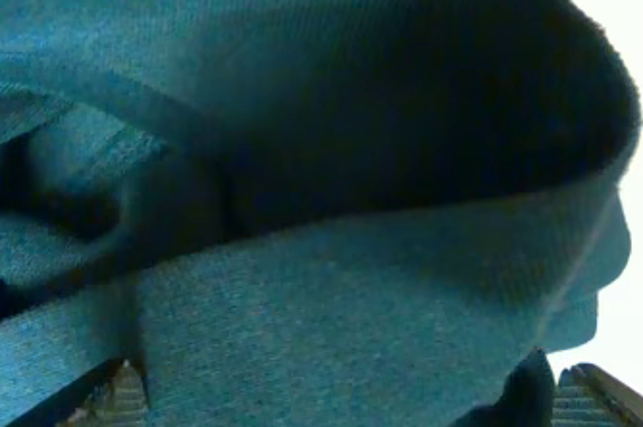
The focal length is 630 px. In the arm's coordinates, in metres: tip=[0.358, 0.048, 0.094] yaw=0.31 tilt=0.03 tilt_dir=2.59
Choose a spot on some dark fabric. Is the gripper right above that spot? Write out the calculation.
Dark fabric: pixel (183, 74)
Where the gripper would land: (348, 326)
Error right in the picture ≈ -0.042 m
Error up in the picture ≈ 0.030 m
Picture right, in the arm's axes = (cos(yaw), sin(yaw)) = (cos(0.31), sin(0.31)) = (0.952, 0.305)
Picture up, in the arm's axes = (-sin(yaw), cos(yaw)) = (-0.305, 0.952)
Move = error right · picture right + error up · picture up = -0.042 · (0.952, 0.305) + 0.030 · (-0.305, 0.952) = (-0.049, 0.016) m
Target = tip + move = (0.358, 0.048) + (-0.049, 0.016) = (0.309, 0.064) m
Length of the move = √((-0.049)² + 0.016²) = 0.052 m
Lined up (within 0.02 m)? 0.052 ≥ 0.02, so no
